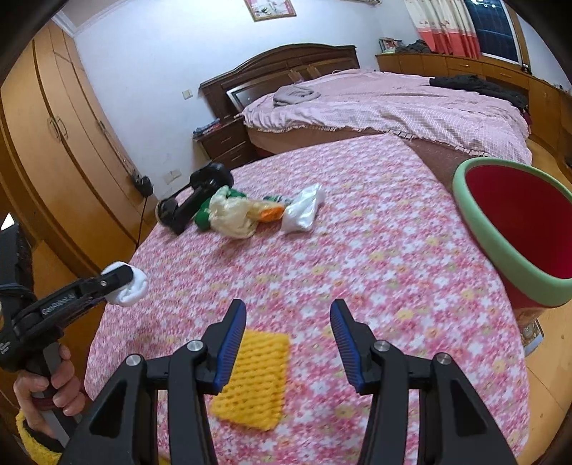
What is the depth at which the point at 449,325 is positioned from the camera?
12.6 centimetres

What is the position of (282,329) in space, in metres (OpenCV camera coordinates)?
(-0.004, 0.070, 0.182)

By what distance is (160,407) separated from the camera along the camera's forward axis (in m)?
0.148

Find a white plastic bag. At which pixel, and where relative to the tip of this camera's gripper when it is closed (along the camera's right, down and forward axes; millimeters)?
(304, 211), offset (19, -79, 123)

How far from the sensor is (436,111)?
20.90 inches

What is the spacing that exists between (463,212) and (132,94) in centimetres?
236.7

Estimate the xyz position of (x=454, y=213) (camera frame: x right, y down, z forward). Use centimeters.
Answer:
(18.9, -4.0, 19.2)

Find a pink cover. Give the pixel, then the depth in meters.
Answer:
(393, 107), 0.662 meters

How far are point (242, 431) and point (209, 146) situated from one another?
1911mm

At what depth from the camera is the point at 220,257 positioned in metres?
0.283

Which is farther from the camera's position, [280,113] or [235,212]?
[280,113]

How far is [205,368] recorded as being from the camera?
0.069 m

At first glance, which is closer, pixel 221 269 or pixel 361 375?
pixel 361 375

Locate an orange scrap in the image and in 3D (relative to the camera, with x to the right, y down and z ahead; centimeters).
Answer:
[272, 213], at (-1.8, -4.3, 26.5)

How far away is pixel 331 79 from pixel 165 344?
236.8 cm

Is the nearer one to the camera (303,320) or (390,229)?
(303,320)

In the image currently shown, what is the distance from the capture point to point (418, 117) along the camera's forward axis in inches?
22.24

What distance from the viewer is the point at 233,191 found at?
1.162 feet

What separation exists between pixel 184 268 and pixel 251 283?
13.0cm

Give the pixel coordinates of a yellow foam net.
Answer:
(256, 379)

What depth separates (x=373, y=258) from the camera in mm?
200
